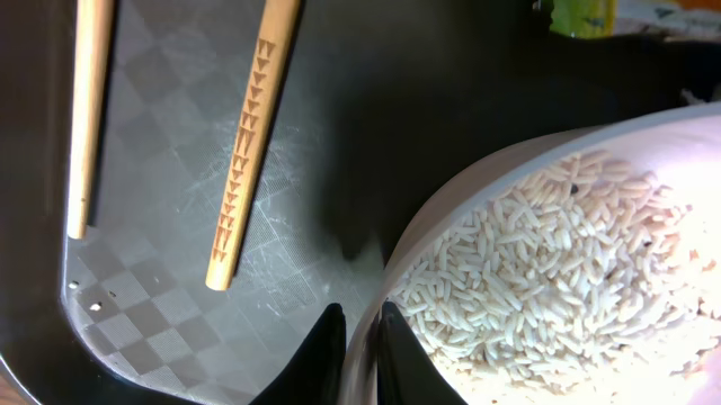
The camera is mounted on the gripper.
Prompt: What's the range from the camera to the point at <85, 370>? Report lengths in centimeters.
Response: 12.8 cm

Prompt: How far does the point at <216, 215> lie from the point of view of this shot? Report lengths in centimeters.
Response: 10.9 cm

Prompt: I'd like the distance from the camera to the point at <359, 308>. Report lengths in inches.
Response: 4.6 in

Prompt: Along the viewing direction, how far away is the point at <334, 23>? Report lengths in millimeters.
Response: 91 mm

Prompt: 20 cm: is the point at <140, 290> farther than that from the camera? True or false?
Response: False

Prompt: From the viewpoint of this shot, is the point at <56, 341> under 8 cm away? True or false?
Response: False

